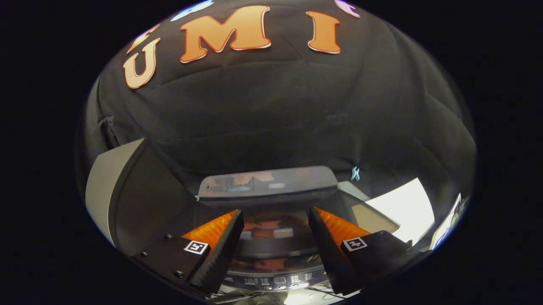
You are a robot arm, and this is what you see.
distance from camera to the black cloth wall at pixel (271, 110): 60.3 cm.
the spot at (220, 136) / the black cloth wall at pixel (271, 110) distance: 30.3 cm.
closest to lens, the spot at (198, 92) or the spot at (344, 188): The spot at (198, 92).
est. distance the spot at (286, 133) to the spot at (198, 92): 50.3 cm.
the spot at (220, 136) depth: 66.5 cm.
